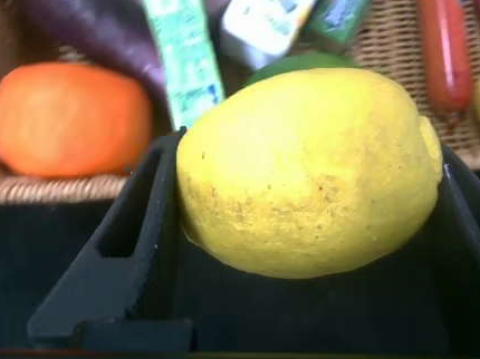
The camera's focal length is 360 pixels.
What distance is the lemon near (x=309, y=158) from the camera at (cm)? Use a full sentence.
Relative to the camera, the lemon near (x=309, y=158) sits at a depth of 8.1cm.
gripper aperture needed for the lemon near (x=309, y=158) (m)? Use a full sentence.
The estimated width of the lemon near (x=309, y=158) is 0.070m.
